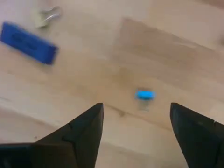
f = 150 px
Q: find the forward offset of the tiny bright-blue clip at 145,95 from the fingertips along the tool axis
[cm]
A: ~3.6 cm
